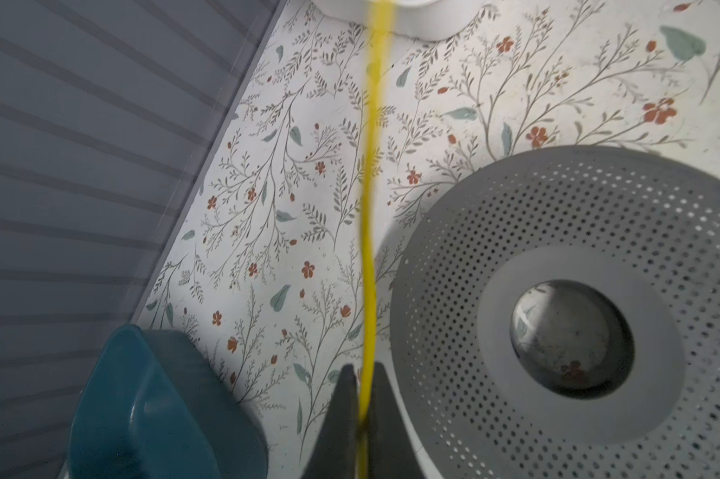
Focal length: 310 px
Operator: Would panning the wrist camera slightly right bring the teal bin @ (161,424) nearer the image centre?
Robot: no
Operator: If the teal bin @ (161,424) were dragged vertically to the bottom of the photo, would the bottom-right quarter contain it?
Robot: no
